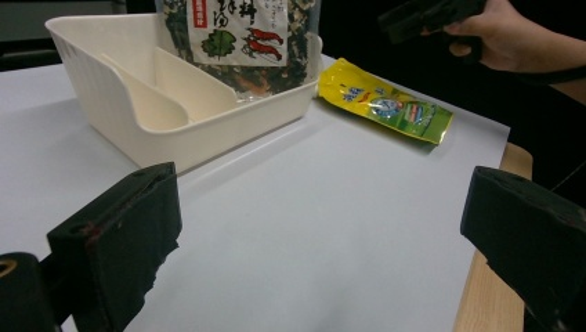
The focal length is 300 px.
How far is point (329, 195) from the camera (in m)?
0.270
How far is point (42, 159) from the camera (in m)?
0.243
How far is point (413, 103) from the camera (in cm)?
40.7
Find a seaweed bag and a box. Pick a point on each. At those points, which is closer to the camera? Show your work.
Seaweed bag: at (241, 38), depth ≈ 30.2 cm
Box: at (167, 114), depth ≈ 23.7 cm
Comparison: 23.7 < 30.2
Closer to the camera: box
